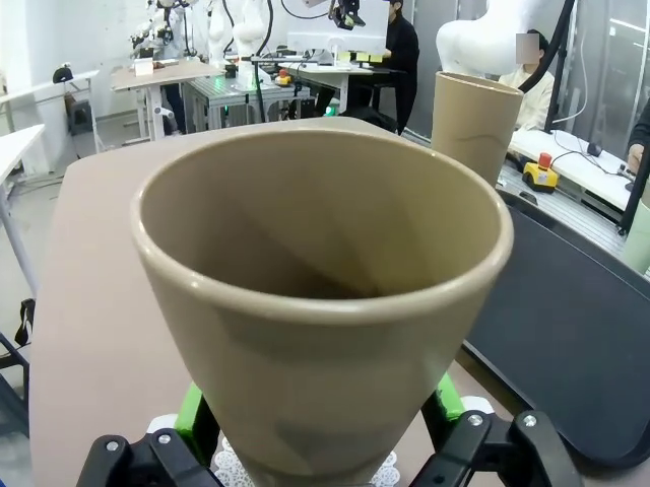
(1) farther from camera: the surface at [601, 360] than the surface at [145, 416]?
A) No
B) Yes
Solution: B
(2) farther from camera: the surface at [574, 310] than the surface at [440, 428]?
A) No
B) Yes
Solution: B
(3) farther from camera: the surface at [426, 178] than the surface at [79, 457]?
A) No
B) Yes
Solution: A
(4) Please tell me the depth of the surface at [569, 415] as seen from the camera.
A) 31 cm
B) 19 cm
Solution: B
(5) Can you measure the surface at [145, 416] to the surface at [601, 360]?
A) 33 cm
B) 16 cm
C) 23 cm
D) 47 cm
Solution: A
